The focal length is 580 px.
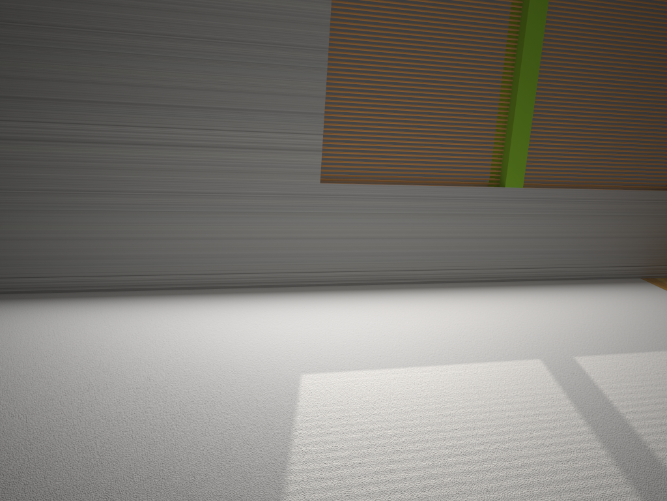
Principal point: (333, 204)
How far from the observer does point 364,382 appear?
2527 millimetres

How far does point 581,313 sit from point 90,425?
9.16ft

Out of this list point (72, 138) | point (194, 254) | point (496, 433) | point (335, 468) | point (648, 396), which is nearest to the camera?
point (335, 468)

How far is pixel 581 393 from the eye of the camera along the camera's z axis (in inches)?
101

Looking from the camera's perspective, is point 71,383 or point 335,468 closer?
point 335,468

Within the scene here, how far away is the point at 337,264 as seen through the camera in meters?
3.66

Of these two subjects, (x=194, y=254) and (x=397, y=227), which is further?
(x=397, y=227)

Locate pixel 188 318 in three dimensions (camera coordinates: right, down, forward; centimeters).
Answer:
(-77, 60, 306)

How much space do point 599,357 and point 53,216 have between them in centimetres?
300

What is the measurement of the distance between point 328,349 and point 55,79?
78.7 inches

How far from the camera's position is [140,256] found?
3.35 m

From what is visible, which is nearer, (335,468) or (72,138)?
(335,468)

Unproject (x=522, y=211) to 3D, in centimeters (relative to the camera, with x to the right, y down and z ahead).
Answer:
(128, 5, 391)

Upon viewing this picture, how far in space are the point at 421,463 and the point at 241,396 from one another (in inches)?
30.4

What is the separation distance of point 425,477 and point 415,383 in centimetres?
62

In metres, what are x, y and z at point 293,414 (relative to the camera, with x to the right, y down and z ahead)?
(-0.16, 0.82, 2.25)

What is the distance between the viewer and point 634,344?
10.2 ft

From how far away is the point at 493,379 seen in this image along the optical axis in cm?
263

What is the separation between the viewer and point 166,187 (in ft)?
10.8

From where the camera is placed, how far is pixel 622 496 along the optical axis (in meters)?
1.91

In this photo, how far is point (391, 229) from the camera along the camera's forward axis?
3.70m

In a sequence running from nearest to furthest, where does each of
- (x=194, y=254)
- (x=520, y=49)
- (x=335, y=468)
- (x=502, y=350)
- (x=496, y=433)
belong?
(x=335, y=468) < (x=496, y=433) < (x=502, y=350) < (x=194, y=254) < (x=520, y=49)

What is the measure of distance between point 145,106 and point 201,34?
0.50 m
